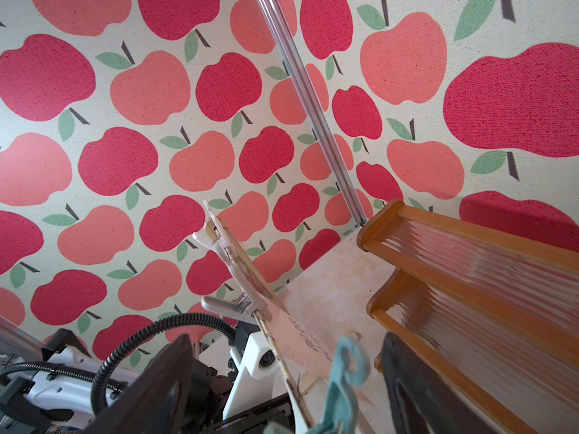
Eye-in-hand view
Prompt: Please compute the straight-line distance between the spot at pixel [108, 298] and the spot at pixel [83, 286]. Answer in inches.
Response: 2.8 inches.

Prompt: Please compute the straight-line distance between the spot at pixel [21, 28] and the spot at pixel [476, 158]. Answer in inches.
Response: 35.9 inches.

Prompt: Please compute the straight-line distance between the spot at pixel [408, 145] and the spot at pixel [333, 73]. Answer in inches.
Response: 9.9 inches.

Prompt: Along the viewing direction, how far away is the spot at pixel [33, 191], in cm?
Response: 58.1 centimetres.

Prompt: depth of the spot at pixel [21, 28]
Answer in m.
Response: 0.481 metres.

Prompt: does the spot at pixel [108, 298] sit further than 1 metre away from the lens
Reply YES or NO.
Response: NO.

